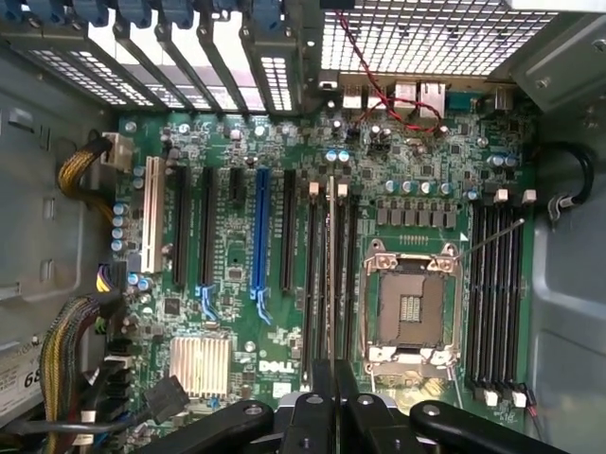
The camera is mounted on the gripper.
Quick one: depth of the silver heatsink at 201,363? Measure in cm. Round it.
The silver heatsink at 201,363 appears at a camera distance of 28 centimeters.
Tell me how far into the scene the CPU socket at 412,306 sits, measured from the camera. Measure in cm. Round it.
Looking through the camera, the CPU socket at 412,306 is about 28 centimeters away.
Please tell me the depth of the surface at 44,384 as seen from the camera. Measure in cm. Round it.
The surface at 44,384 appears at a camera distance of 21 centimeters.
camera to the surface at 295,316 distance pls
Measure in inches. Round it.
The distance from the camera to the surface at 295,316 is 11 inches.
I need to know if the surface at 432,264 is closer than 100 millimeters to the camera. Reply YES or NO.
NO
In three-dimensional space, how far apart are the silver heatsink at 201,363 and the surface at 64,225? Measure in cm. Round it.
distance from the silver heatsink at 201,363 to the surface at 64,225 is roughly 14 centimeters
